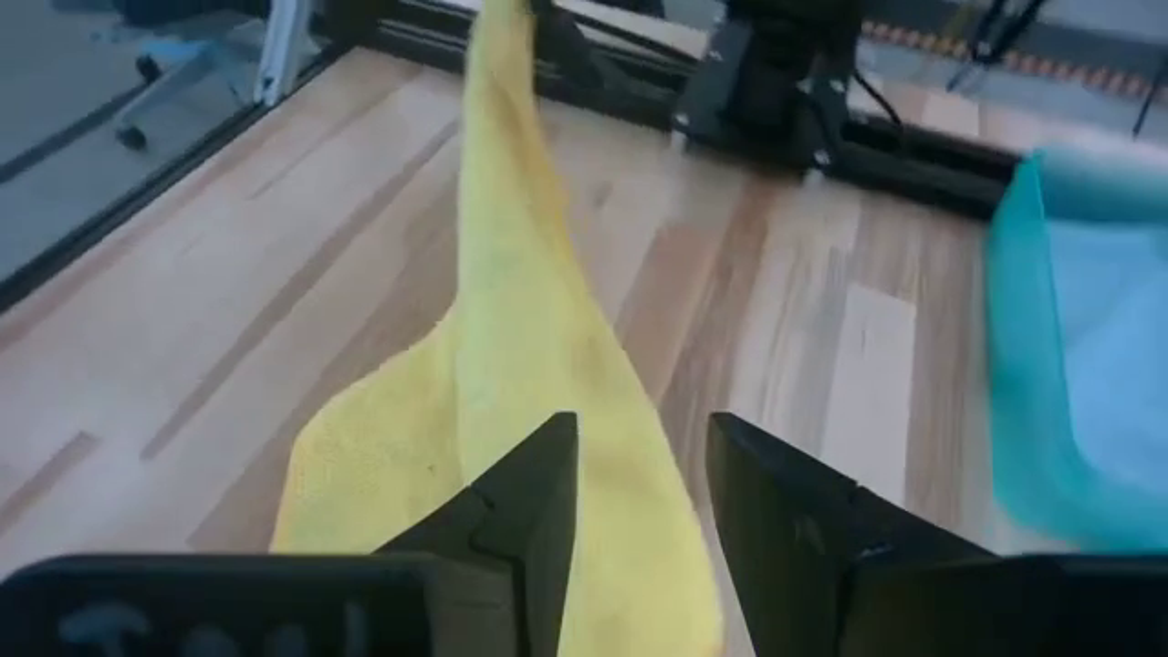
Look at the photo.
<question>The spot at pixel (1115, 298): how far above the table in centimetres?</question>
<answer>2 cm</answer>
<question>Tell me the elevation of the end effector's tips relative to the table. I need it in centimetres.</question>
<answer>18 cm</answer>
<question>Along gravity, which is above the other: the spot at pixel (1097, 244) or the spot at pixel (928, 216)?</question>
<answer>the spot at pixel (1097, 244)</answer>
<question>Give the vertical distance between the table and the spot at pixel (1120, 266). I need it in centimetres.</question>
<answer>2 cm</answer>
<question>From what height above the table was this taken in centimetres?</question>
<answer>28 cm</answer>
